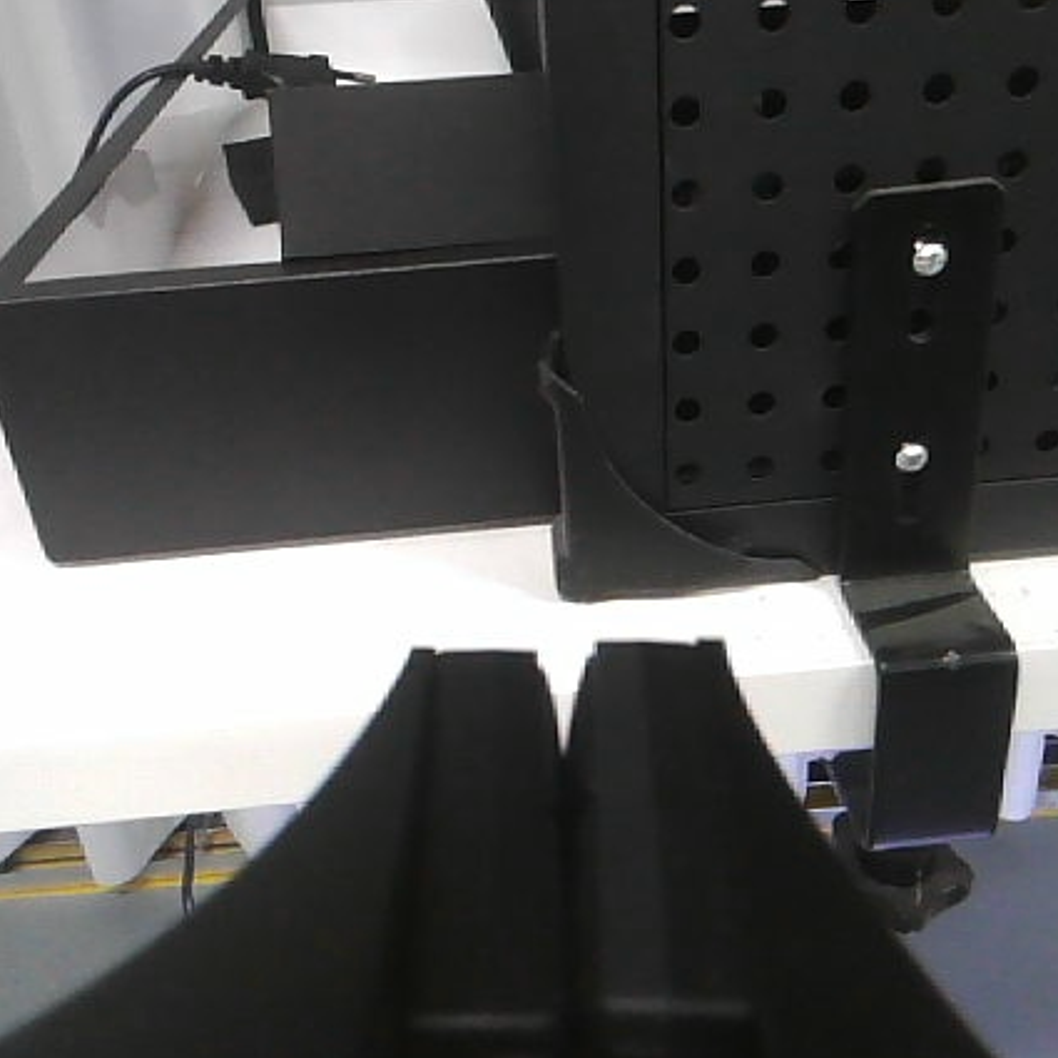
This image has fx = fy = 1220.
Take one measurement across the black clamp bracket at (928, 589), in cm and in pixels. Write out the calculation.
Physical size ~ 14.8 cm
Opposite edges: (923, 846), (936, 186)
Size in pixels = sqrt((936 - 923)**2 + (846 - 186)**2) = 660 px
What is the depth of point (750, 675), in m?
0.266
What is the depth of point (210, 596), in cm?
29.8
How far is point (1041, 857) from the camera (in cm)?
126.9
